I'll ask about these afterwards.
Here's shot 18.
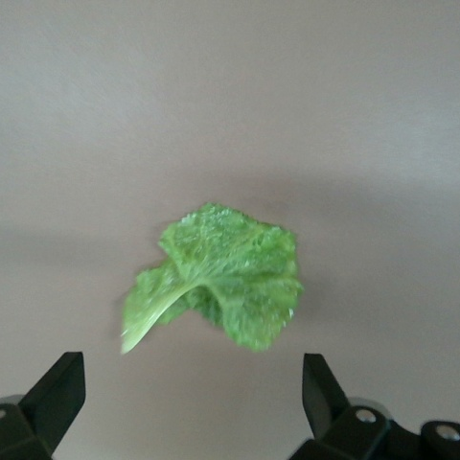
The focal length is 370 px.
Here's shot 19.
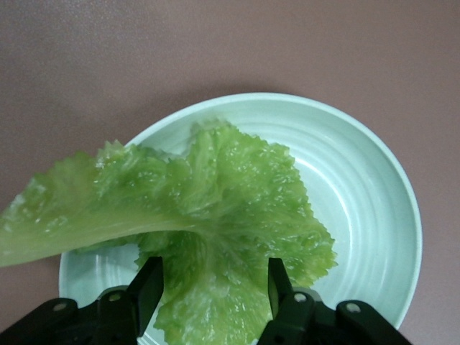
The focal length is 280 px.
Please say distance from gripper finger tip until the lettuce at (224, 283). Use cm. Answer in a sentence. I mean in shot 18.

Measured from the fingertips, the lettuce at (224, 283) is 15 cm away.

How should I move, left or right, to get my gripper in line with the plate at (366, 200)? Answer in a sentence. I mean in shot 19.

To grasp the plate at (366, 200), the jaws have to slide right.

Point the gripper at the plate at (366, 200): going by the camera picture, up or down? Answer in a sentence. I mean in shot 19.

For pointing at the plate at (366, 200), the required shift in the wrist image is up.

